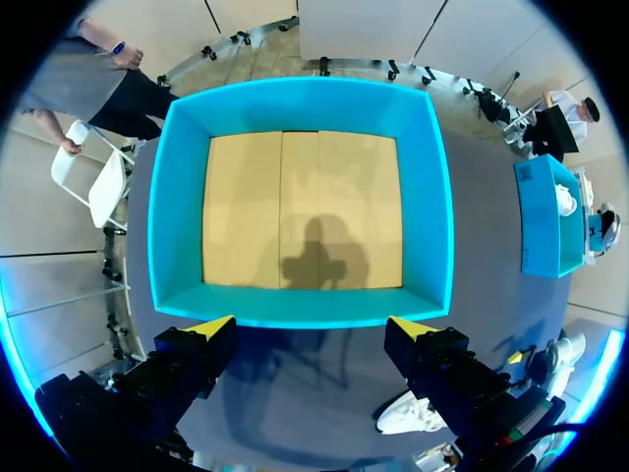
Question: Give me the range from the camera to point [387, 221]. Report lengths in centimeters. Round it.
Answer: approx. 34 centimeters

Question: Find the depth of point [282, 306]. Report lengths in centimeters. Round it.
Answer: approx. 26 centimeters

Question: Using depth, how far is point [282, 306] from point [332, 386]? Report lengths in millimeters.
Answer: approx. 244 millimeters

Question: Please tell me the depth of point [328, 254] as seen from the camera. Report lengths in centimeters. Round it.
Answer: approx. 34 centimeters

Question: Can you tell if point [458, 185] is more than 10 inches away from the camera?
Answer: yes

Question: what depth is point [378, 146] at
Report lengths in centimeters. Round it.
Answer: approx. 34 centimeters

